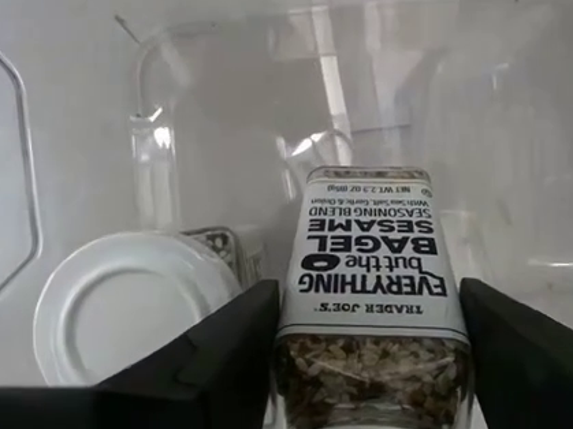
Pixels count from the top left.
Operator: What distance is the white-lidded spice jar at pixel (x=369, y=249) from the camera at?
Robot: 10.1 centimeters.
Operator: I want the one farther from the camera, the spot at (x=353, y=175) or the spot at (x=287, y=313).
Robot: The spot at (x=353, y=175).
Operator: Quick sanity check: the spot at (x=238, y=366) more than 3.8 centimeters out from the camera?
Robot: Yes.
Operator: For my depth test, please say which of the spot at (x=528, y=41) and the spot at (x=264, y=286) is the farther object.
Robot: The spot at (x=528, y=41).
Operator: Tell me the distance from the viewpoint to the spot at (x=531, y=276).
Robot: 20.3 centimeters.
